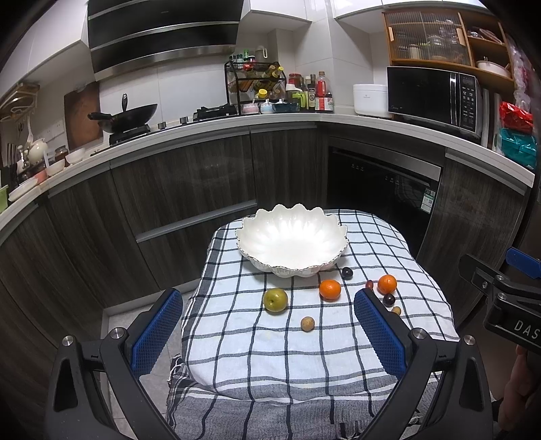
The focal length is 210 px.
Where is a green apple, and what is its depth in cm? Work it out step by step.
Location: (276, 300)
Edge pixels: (263, 303), (288, 298)
Span in pixels = sqrt((288 - 263)^2 + (303 - 298)^2) = 25 px
Physical span: about 4.8 cm
Depth = focal length * physical span / span in pixels = 210 * 4.8 / 25 = 40.3 cm
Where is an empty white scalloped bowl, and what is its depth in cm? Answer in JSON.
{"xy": [292, 237], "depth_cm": 60.2}
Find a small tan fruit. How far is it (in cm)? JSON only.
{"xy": [307, 323], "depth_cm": 34.0}
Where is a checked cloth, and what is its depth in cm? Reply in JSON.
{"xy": [298, 352], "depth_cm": 30.6}
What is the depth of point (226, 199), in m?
0.902
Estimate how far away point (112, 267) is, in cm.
76.3
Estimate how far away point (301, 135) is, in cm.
91.0
